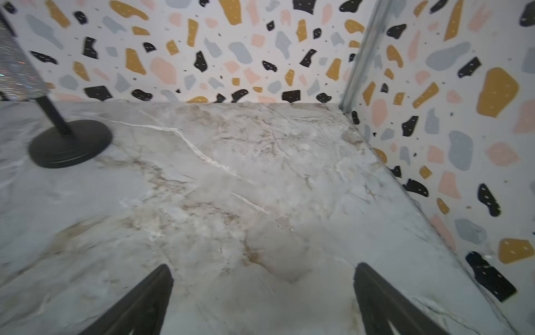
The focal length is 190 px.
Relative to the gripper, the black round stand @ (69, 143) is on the left.
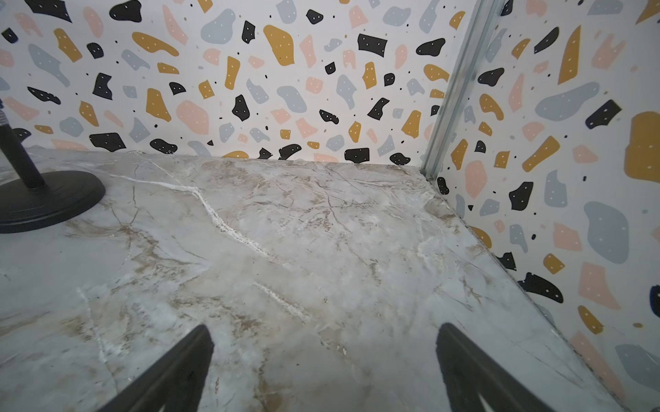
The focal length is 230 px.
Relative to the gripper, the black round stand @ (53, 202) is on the left.
